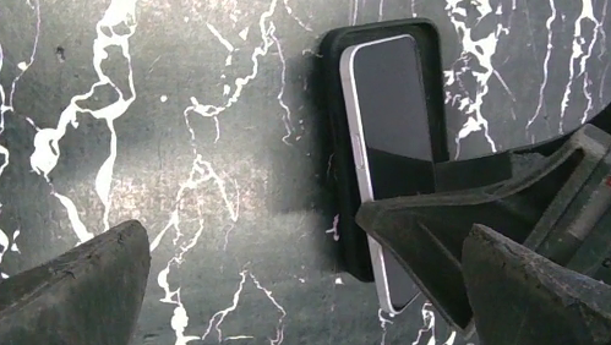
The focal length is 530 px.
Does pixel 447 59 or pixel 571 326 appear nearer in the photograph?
pixel 571 326

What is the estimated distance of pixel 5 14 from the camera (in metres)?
0.220

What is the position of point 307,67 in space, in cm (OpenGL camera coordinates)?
(0.1, 5.6, -28.6)

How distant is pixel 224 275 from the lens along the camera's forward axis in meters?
0.290

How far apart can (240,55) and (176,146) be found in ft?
0.183

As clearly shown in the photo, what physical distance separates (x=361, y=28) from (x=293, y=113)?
5.9 centimetres

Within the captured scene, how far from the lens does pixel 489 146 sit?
1.169 feet

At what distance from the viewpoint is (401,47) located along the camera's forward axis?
30.7 cm

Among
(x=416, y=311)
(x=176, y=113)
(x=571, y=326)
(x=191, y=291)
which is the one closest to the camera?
(x=571, y=326)

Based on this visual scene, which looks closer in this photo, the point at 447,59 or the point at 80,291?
the point at 80,291

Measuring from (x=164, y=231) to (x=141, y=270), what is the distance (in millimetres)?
128

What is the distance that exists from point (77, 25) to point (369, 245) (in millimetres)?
195

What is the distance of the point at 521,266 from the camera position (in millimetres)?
109

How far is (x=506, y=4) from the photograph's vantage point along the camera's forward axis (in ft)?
1.107

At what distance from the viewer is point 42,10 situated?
0.226 meters

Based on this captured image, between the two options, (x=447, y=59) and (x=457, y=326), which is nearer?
(x=457, y=326)

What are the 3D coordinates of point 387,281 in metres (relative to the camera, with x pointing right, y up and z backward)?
(0.051, -0.068, -0.330)

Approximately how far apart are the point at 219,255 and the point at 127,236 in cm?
15.4

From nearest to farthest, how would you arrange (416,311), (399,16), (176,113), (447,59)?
(176,113), (399,16), (447,59), (416,311)

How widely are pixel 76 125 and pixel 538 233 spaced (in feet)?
0.660

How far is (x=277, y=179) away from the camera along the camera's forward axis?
0.955ft

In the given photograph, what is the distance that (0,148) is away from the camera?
9.05 inches

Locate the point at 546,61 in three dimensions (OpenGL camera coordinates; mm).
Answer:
(168, 77, -365)
